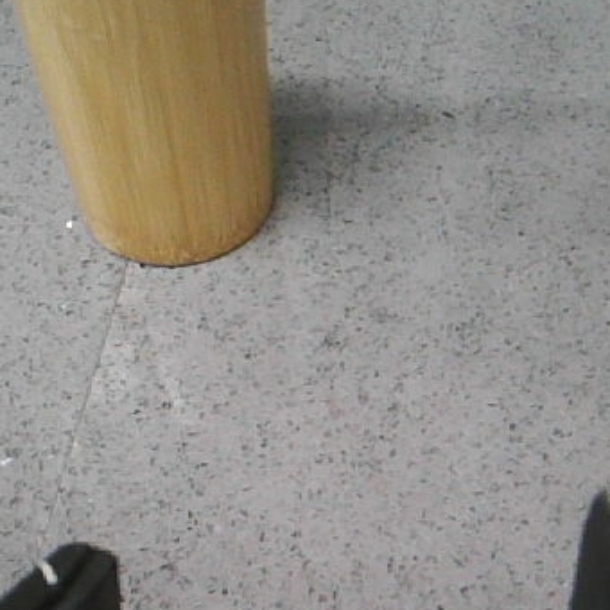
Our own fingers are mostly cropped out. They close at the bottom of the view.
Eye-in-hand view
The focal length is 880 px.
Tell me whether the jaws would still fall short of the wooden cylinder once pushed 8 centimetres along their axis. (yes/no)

Yes

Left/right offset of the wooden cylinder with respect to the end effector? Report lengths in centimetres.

left: 5.7

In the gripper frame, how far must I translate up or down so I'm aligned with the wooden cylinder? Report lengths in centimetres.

up: 6.8

